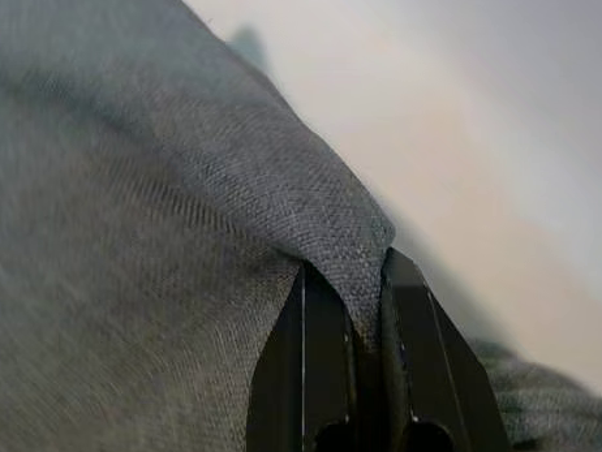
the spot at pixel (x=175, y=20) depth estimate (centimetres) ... 13
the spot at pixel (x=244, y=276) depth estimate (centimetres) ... 11
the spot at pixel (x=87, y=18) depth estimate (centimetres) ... 14
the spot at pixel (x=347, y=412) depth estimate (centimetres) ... 7
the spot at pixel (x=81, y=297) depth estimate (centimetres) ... 11
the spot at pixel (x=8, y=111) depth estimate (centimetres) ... 13
